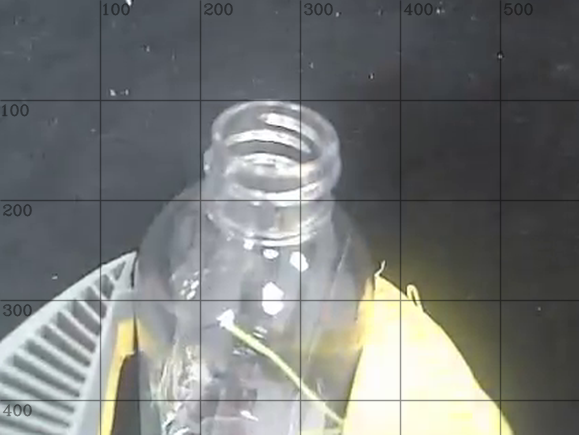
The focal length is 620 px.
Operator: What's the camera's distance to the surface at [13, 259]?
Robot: 6.5 in.
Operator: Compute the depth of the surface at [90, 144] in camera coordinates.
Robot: 5.9 in.
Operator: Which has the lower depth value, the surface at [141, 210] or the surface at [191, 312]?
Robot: The surface at [191, 312].
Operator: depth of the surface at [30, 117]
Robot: 5.8 in.
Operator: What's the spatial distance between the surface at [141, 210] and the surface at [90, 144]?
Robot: 0.9 in.
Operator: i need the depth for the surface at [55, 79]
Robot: 5.6 in.
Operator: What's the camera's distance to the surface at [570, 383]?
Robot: 7.9 in.
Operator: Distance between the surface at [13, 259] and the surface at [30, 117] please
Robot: 1.6 in.
